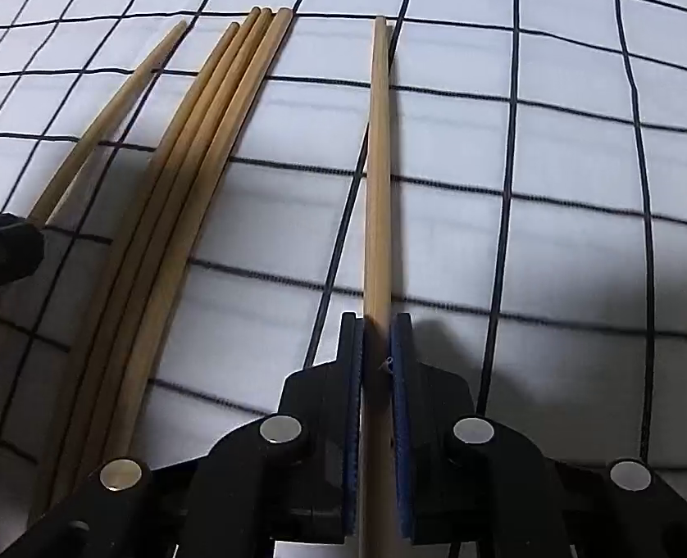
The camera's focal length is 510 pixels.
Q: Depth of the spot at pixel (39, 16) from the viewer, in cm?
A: It's 22.5 centimeters away.
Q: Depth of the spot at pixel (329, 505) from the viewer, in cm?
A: It's 7.0 centimeters away.
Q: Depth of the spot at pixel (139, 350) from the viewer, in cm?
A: It's 13.9 centimeters away.
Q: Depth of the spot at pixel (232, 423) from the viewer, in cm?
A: It's 13.2 centimeters away.
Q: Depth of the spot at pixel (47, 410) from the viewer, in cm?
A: It's 13.7 centimeters away.
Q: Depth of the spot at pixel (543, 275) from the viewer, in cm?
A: It's 13.7 centimeters away.
